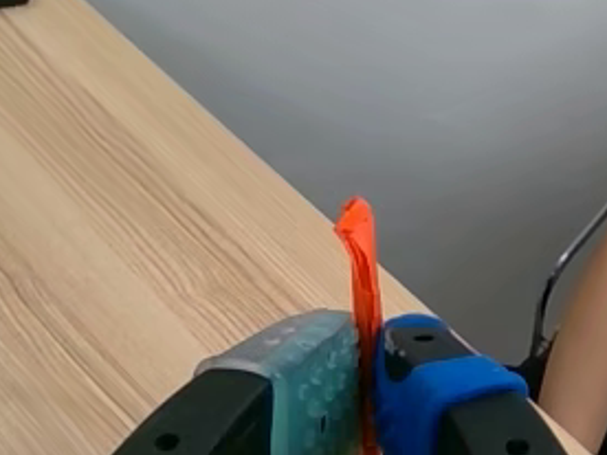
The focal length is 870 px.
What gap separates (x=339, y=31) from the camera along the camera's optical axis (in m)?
0.942

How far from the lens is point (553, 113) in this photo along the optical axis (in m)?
0.972

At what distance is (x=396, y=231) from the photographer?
110.1 centimetres

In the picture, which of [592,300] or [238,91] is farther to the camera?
[238,91]

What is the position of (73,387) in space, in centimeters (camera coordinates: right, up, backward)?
(-12.8, -9.2, -50.7)

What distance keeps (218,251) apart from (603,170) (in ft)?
1.903

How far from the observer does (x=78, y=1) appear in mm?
832

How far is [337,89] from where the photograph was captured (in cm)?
98.3

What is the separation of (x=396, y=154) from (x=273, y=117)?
0.147m

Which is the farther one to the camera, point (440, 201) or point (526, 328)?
point (526, 328)

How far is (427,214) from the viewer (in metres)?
1.079

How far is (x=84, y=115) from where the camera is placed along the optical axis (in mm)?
705

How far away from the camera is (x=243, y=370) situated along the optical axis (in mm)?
103

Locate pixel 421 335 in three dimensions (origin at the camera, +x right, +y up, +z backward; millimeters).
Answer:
(16, -15, -117)

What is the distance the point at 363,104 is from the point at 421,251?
0.737ft

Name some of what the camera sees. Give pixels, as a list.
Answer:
- thin orange ribbon [366,284]

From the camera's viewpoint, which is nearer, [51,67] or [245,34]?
[51,67]

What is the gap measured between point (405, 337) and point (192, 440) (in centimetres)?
3.8
